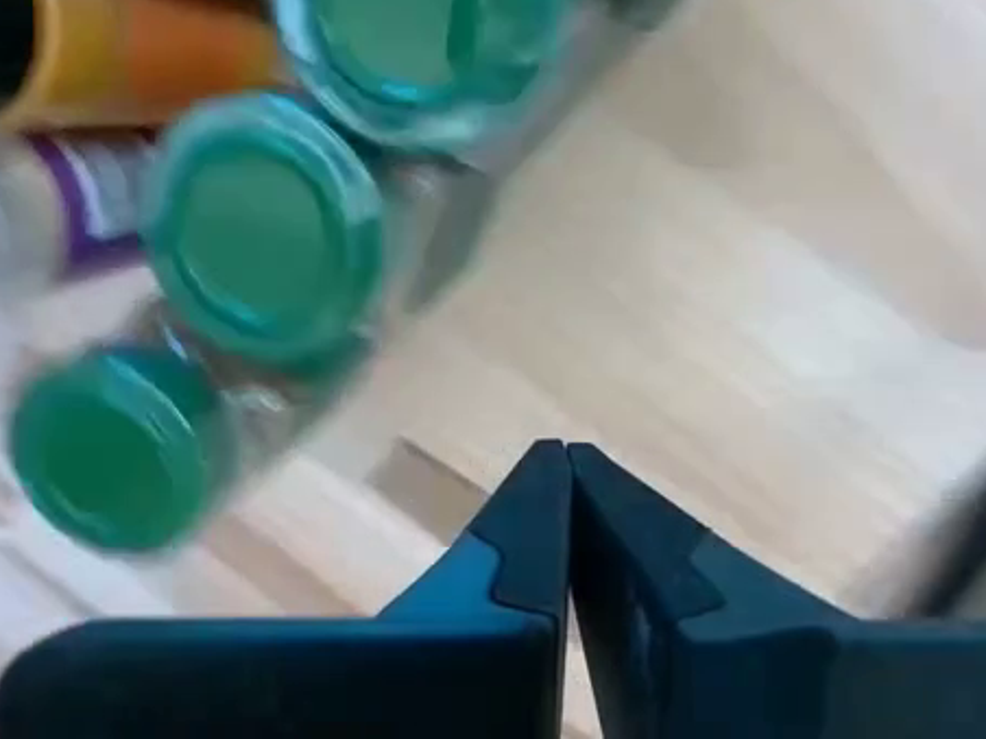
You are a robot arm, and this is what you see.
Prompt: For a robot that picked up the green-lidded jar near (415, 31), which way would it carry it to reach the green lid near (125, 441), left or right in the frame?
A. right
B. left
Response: B.

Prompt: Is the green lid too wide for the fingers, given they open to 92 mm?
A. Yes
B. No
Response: B.

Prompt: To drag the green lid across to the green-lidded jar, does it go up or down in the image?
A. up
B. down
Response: A.

